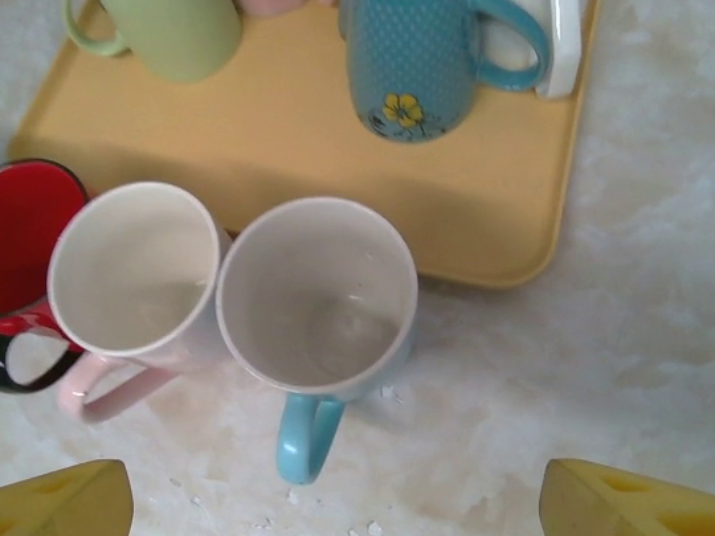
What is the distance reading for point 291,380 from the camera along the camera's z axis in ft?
0.727

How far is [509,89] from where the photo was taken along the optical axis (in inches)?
13.15

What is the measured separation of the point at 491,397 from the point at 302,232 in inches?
5.48

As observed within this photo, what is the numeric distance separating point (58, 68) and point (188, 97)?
115mm

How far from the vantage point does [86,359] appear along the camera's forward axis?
226 mm

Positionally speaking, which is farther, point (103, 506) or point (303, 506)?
point (303, 506)

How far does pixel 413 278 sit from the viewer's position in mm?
206

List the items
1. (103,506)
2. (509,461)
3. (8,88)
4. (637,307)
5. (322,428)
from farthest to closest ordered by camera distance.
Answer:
1. (8,88)
2. (637,307)
3. (509,461)
4. (322,428)
5. (103,506)

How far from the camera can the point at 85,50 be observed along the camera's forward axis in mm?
405

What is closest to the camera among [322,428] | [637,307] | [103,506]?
[103,506]

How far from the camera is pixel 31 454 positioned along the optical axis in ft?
0.995

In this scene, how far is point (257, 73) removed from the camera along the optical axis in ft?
1.242

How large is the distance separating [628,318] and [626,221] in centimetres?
5.9

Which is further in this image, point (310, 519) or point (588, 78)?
point (588, 78)

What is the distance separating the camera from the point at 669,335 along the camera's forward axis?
28.8 centimetres

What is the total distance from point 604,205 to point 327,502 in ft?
0.771

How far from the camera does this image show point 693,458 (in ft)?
0.873

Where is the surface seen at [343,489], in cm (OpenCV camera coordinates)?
(-0.8, 12.0, 27.8)

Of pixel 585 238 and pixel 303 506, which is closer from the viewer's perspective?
pixel 303 506

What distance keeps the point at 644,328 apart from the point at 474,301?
92 mm

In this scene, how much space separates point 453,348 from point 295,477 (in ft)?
0.419

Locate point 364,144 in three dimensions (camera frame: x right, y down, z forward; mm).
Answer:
(4, -81, 348)

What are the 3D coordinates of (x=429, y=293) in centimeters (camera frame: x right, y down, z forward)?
(4.3, 1.5, 31.2)
